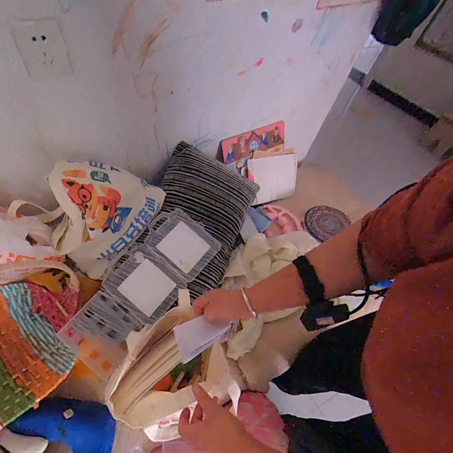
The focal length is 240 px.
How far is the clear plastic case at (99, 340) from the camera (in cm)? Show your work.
Opposite edges: (127, 308), (79, 360)
Real size ≈ 17.8 cm
Size in pixels = √((127 − 79)² + (360 − 308)²) = 71 px
Distance = focal length × real size / size in pixels = 240 × 17.8 / 71 = 60.2 cm
